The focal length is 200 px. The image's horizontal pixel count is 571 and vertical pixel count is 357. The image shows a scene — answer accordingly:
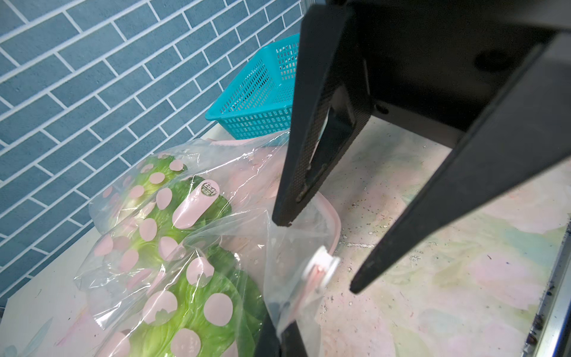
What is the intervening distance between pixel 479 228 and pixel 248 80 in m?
0.528

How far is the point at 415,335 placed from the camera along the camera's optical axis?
18.4 centimetres

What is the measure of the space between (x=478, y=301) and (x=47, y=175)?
0.740 m

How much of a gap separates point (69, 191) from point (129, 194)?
256 mm

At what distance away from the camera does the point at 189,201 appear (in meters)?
0.238

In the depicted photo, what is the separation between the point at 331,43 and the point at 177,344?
214 mm

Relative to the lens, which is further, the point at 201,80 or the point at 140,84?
the point at 201,80

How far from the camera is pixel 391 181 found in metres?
0.284

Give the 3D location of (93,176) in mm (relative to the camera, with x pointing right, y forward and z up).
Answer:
(-452, 485, 35)

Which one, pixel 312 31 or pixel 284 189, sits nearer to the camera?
pixel 312 31

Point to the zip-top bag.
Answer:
(247, 167)

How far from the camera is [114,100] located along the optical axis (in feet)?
1.523

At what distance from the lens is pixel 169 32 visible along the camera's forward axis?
49.1 cm

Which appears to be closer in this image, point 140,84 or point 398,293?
point 398,293

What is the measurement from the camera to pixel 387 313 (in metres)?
0.199

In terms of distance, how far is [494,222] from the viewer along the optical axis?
214 millimetres

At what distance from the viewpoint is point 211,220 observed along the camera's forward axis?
24.6cm

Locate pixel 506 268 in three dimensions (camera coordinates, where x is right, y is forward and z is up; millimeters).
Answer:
(218, 190, -69)
